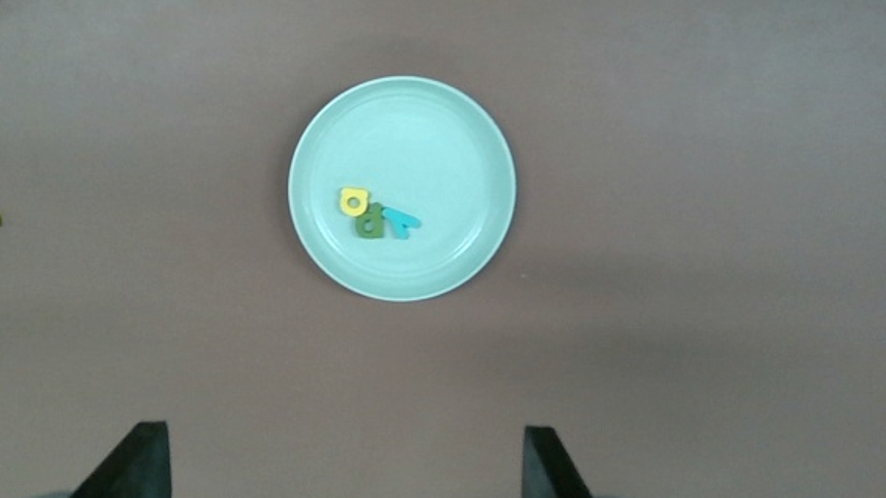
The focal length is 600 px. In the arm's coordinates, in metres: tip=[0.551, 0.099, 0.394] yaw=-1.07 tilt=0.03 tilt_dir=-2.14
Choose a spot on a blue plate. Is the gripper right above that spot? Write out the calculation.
Blue plate: pixel (416, 151)
Where the gripper would land: (369, 225)
Offset right in the image ≈ 0.043 m
Offset up in the image ≈ 0.066 m
Image right, in the arm's axes = (cos(yaw), sin(yaw)) = (cos(-1.07), sin(-1.07)) = (0.480, -0.877)
Image up, in the arm's axes = (-sin(yaw), cos(yaw)) = (0.877, 0.480)
Move = offset right * image right + offset up * image up = 0.043 * (0.480, -0.877) + 0.066 * (0.877, 0.480) = (0.079, -0.006) m
New position = tip + move = (0.551, 0.099) + (0.079, -0.006) = (0.630, 0.093) m
Distance to move = sqrt(0.079^2 + (-0.006)^2) = 0.079 m
Lined up (within 0.02 m)? 0.079 >= 0.02, so no
